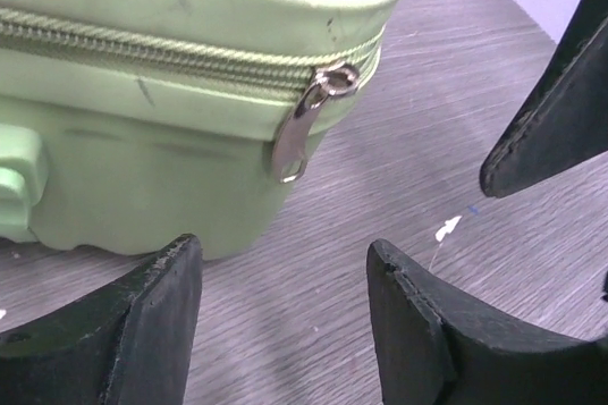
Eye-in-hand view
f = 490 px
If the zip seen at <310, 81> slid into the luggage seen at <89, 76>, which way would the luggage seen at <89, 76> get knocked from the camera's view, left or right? left
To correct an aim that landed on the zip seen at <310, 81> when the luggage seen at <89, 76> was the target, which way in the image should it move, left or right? left
